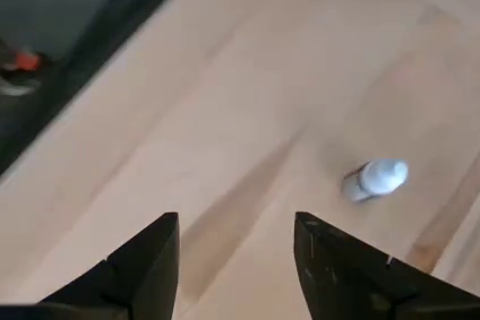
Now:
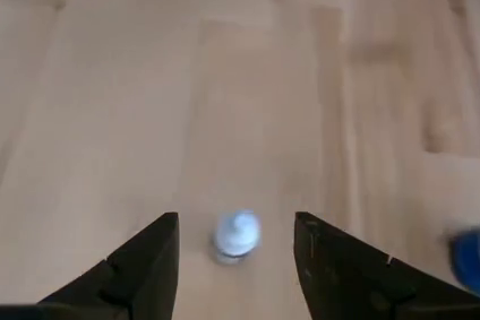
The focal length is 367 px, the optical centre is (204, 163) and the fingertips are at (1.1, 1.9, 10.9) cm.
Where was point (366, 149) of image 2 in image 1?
out of view
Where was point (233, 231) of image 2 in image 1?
[388, 170]
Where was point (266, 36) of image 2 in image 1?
out of view
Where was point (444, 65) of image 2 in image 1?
out of view
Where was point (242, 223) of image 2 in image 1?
[398, 167]
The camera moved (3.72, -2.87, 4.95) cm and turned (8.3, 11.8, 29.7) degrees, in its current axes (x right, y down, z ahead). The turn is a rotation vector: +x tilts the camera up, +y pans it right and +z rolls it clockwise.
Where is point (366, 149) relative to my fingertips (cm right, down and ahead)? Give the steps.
Same point in image 1: out of view, so can't triangulate
Estimated depth ≈ 19.8 cm
Right of the camera = (x − centre x) × depth / focal length = (366 − 204) × 19.8 / 367 = 8.7 cm
Down from the camera = (y − centre y) × depth / focal length = (149 − 163) × 19.8 / 367 = -0.8 cm
From the fingertips = (right, down, depth) − fingertips = (8.7, -0.8, 19.8) − (1.1, 1.9, 10.9) = (7.6, -2.7, 8.9) cm
Would closing now pinch that exact spot? no
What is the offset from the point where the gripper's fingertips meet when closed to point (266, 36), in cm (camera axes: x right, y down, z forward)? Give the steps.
Same point in image 1: out of view, so can't triangulate
Estimated depth ≈ 22.5 cm
Right of the camera = (x − centre x) × depth / focal length = (266 − 204) × 22.5 / 367 = 3.8 cm
Down from the camera = (y − centre y) × depth / focal length = (36 − 163) × 22.5 / 367 = -7.8 cm
From the fingertips = (right, down, depth) − fingertips = (3.8, -7.8, 22.5) − (1.1, 1.9, 10.9) = (2.7, -9.7, 11.6) cm
Would closing now pinch that exact spot? no
